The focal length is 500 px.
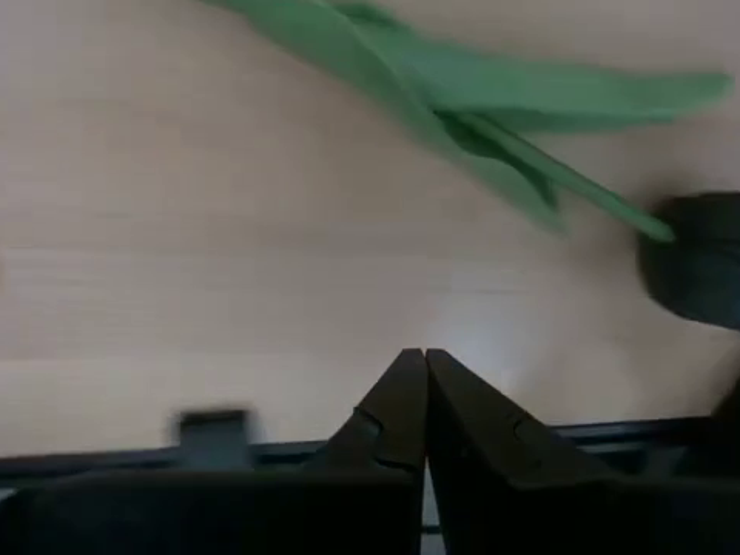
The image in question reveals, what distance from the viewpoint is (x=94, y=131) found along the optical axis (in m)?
0.114

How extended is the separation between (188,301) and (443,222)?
7.8cm

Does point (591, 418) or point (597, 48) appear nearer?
point (597, 48)

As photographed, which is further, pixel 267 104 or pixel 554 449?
pixel 267 104

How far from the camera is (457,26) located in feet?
0.366

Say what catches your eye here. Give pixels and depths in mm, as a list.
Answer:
- near-black tulip (731,264): 133 mm

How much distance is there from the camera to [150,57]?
0.107 meters

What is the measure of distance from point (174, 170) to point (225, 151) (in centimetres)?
1.3

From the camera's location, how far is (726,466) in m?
0.206

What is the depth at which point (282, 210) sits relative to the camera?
5.21 inches

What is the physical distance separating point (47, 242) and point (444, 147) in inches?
4.13

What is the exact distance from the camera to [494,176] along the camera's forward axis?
0.432ft

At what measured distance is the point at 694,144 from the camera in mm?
139

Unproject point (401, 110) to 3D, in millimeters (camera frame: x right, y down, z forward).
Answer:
(8, -40, 119)

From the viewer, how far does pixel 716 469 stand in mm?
208

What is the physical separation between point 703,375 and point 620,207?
0.391 feet

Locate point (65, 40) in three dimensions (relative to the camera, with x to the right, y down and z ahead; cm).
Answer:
(-6.3, -4.9, 10.3)

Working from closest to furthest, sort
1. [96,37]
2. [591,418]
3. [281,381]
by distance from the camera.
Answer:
[96,37], [281,381], [591,418]
